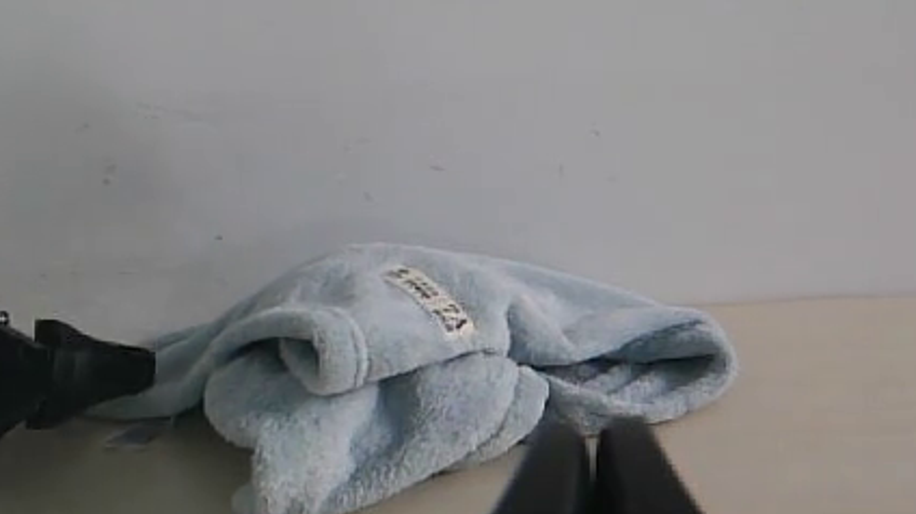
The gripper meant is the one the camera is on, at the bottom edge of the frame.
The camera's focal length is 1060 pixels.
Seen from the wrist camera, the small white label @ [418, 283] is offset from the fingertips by eight centimetres to the left.
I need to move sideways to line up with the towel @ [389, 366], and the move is nine centimetres to the left.
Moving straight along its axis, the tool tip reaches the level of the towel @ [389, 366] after thirty-two centimetres.
